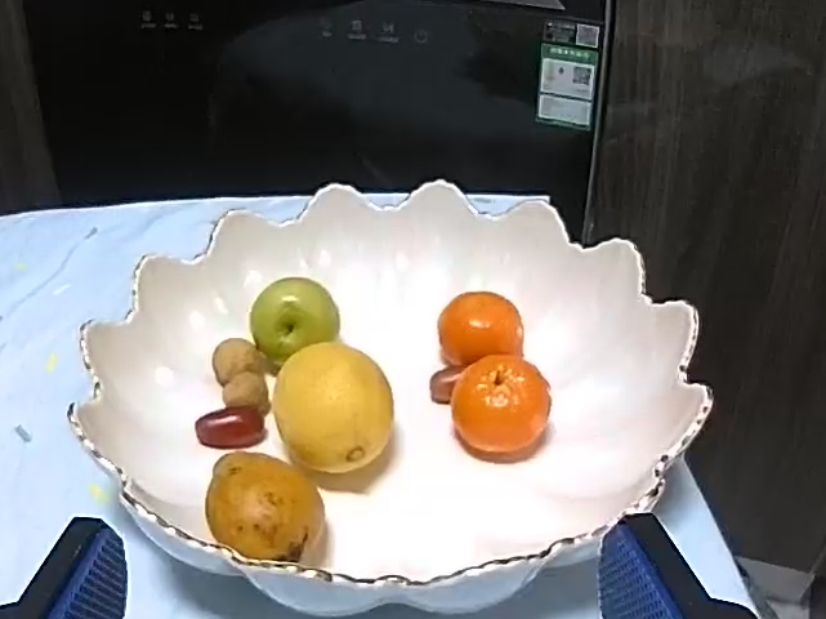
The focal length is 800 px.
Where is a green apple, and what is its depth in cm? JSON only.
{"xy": [295, 312], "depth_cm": 40.5}
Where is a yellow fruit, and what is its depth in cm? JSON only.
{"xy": [331, 400], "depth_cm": 33.8}
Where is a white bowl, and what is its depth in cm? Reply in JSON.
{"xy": [438, 528], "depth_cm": 33.4}
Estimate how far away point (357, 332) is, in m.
0.449
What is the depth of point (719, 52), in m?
0.513
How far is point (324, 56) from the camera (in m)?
0.650
